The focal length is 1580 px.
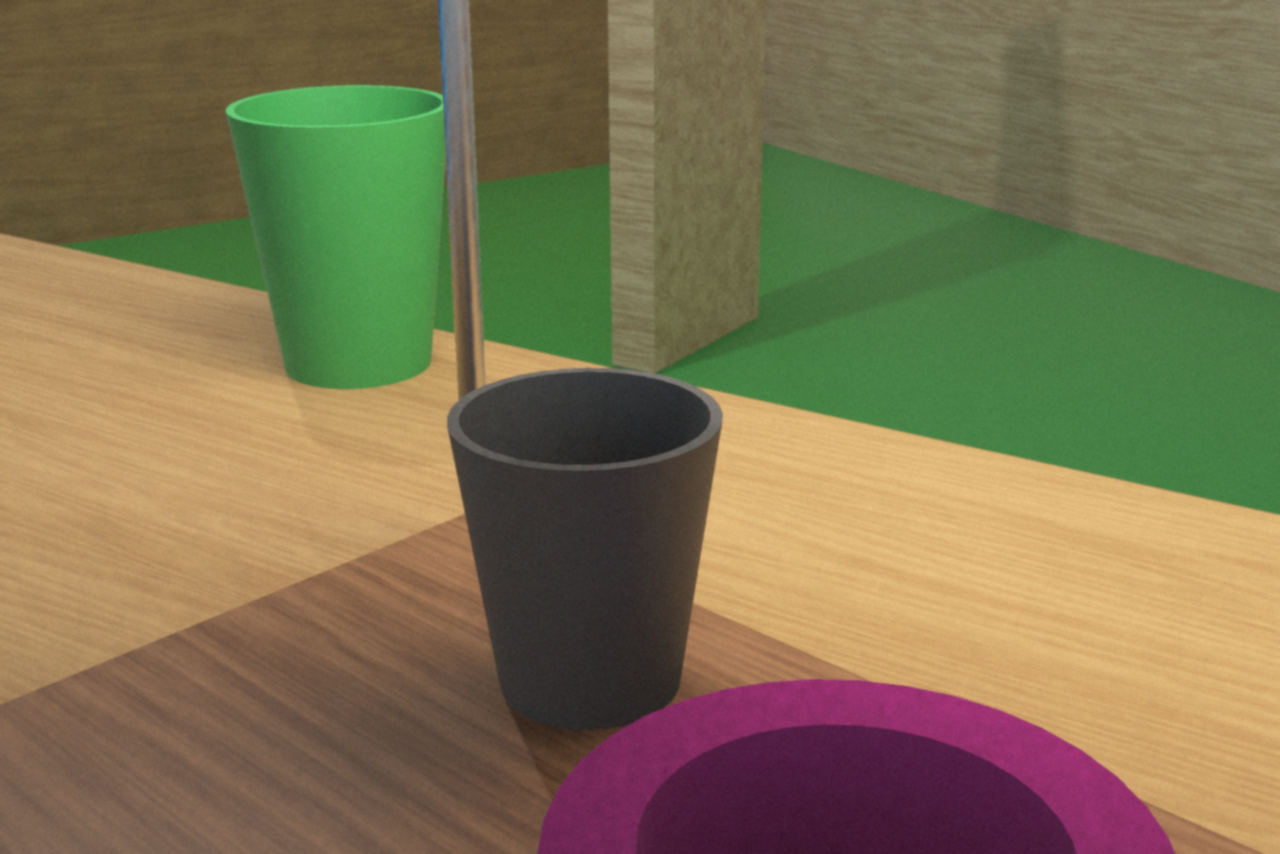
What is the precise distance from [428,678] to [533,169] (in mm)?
3557

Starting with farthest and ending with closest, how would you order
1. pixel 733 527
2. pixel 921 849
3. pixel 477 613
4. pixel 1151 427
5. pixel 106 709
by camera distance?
1. pixel 1151 427
2. pixel 733 527
3. pixel 477 613
4. pixel 106 709
5. pixel 921 849

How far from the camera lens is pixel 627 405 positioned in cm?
41.7

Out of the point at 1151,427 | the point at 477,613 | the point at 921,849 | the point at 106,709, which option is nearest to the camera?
the point at 921,849

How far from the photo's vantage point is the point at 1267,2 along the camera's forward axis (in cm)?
287.9

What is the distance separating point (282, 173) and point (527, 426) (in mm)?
247

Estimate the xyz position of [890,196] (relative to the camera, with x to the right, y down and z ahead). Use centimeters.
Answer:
(58.3, -53.6, 368.4)

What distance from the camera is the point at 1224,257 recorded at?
3074mm

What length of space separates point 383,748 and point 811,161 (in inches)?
147.65

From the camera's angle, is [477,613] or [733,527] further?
[733,527]

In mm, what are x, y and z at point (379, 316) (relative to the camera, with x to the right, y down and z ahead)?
(-106, -45, 644)

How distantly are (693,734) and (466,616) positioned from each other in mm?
154

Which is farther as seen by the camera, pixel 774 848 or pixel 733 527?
pixel 733 527

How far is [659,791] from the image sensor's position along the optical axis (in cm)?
29.1

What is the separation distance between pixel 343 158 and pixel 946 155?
10.521 ft

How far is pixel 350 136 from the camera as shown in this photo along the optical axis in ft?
1.985

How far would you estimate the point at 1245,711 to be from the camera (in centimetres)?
42.6

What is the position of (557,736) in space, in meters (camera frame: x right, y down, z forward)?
(-0.020, 0.077, 0.392)

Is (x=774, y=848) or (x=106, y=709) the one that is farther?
(x=106, y=709)

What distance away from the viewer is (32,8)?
3.157 metres

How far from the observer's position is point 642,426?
0.417 m

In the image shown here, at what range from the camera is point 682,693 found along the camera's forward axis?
16.15 inches

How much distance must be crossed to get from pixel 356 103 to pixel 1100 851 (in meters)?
0.505
